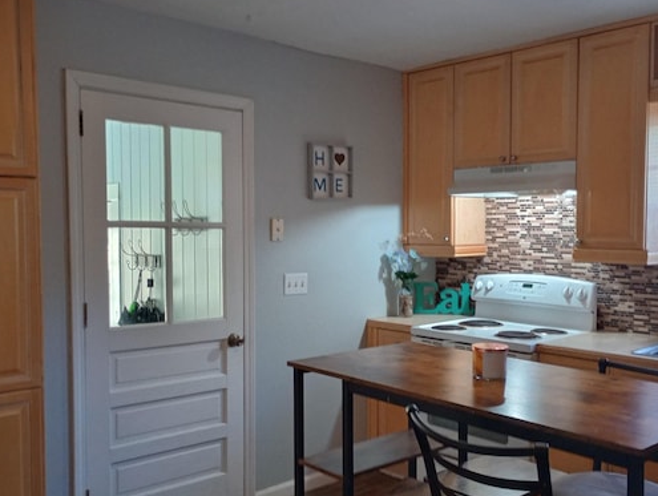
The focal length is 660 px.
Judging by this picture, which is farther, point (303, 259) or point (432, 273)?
point (432, 273)

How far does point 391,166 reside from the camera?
13.3ft

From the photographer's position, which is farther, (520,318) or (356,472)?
(520,318)

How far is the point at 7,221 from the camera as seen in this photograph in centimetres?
225

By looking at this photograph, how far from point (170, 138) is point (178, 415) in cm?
129

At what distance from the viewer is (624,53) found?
3047mm

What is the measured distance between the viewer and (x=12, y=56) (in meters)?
2.25

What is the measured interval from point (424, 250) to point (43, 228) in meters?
2.19

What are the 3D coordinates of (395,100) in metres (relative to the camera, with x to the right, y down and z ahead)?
(0.41, -0.90, 4.05)

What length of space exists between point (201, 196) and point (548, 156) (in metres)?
1.75

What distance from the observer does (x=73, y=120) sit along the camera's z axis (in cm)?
279

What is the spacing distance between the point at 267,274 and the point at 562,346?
150 centimetres

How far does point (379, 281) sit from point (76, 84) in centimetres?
201

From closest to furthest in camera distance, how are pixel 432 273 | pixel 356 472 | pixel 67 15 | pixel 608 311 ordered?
1. pixel 356 472
2. pixel 67 15
3. pixel 608 311
4. pixel 432 273

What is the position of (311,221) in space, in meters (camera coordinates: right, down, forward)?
(-0.09, -0.15, 3.64)

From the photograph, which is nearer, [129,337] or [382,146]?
[129,337]

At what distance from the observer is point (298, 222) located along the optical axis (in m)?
3.58

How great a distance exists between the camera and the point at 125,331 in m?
2.97

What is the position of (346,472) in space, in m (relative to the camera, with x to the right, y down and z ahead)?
(0.06, 0.77, 2.24)

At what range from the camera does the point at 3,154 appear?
7.36ft

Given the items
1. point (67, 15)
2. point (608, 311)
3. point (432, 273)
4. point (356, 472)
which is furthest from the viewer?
point (432, 273)

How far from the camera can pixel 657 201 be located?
3.05 metres

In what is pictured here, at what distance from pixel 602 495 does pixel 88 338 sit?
210cm
